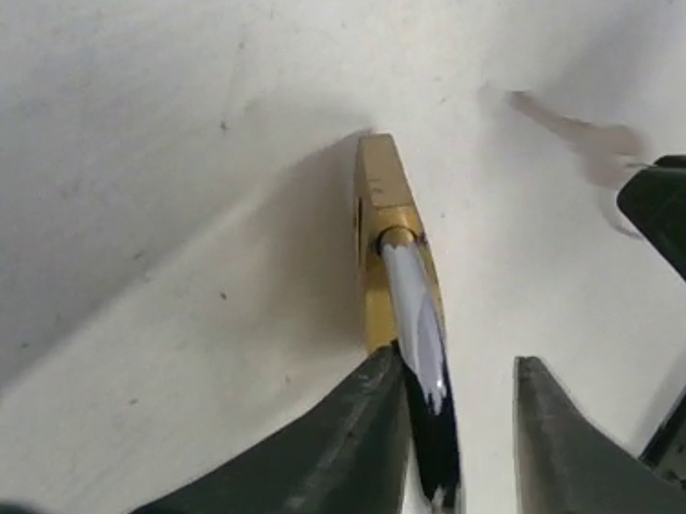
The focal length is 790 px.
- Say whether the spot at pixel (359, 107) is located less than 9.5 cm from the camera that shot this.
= no
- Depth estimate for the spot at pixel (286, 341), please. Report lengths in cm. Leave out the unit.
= 20.7
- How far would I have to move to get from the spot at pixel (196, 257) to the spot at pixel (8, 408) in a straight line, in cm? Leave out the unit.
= 4.7
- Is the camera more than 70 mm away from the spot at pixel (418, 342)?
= yes
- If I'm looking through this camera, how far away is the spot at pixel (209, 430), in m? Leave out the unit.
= 0.197
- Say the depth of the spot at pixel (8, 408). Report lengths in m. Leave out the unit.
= 0.161
